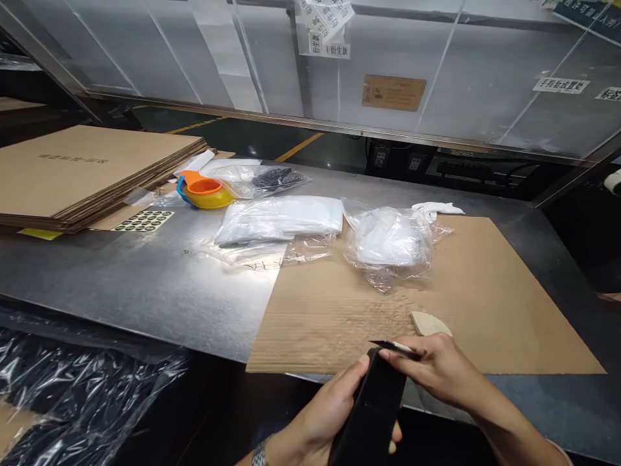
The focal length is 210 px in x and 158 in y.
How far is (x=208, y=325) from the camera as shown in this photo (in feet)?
1.24

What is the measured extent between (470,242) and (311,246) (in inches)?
15.22

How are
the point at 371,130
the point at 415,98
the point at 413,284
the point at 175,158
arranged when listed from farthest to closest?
the point at 175,158 > the point at 371,130 > the point at 415,98 > the point at 413,284

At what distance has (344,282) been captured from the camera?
1.306 ft

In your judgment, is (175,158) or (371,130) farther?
(175,158)

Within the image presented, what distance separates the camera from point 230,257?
1.561 feet

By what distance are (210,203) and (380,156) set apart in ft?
2.29

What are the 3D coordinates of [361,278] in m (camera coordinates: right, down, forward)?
(0.102, 0.119, 0.394)

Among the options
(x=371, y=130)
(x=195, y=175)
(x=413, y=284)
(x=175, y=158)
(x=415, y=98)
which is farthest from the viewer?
(x=175, y=158)

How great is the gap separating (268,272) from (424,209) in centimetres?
45.0

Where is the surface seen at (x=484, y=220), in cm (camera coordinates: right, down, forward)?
(48.8, -4.6, 49.1)

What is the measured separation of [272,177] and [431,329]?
23.52 inches

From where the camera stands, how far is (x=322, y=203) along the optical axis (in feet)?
1.76

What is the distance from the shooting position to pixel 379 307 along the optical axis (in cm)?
35.4

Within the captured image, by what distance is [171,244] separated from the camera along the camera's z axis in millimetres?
525

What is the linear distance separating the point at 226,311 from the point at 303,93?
69.3 cm

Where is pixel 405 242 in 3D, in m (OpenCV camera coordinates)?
(0.187, 0.026, 0.375)

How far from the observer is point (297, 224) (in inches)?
18.66

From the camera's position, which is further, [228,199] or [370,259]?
[228,199]

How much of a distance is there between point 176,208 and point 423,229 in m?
0.64

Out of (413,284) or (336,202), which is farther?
(336,202)

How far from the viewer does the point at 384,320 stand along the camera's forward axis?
33.7 cm

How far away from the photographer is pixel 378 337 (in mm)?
320
